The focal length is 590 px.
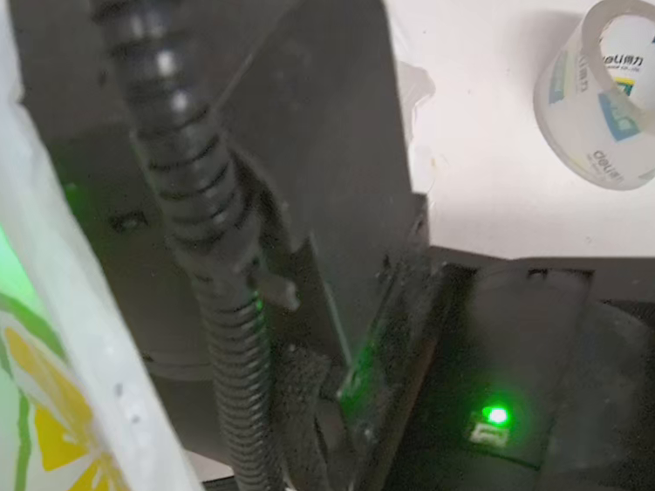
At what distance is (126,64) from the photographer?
0.055 meters

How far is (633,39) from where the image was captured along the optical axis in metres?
0.450

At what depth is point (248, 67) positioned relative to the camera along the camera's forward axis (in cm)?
7.0

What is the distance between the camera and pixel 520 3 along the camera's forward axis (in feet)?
1.654

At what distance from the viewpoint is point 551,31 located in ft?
1.636

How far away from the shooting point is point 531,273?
0.142 meters
